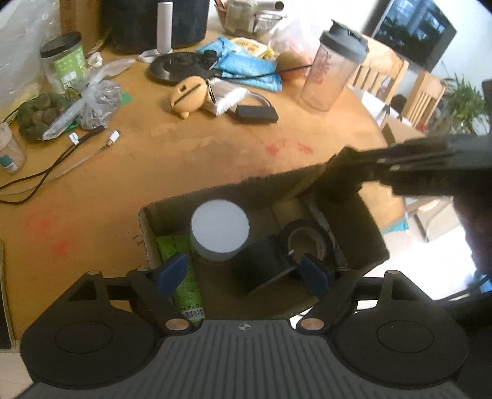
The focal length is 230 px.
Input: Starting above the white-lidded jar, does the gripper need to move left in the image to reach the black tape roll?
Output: No
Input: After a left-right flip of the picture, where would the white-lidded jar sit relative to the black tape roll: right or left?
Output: Right
